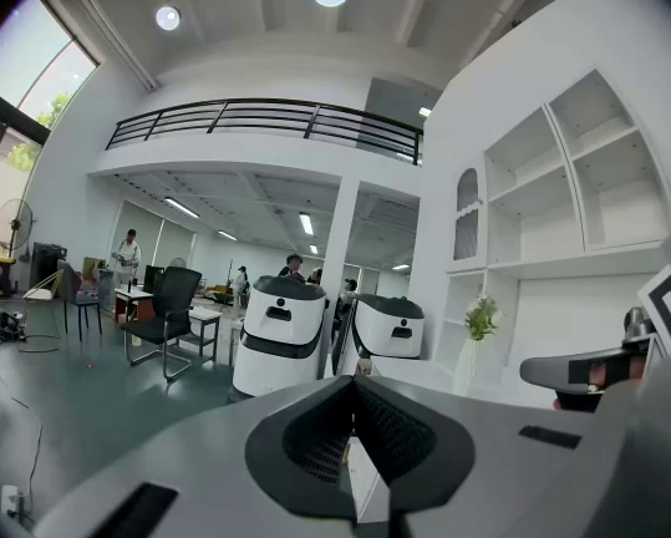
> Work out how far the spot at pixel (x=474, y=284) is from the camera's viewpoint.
92.9 centimeters
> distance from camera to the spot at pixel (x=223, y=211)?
420.6 centimeters
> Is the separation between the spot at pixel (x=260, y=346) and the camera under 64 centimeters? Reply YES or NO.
NO
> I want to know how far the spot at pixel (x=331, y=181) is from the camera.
223.3 centimeters
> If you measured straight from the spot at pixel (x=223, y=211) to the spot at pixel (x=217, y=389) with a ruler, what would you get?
409.5 centimeters
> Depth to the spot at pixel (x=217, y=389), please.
138.7 centimeters
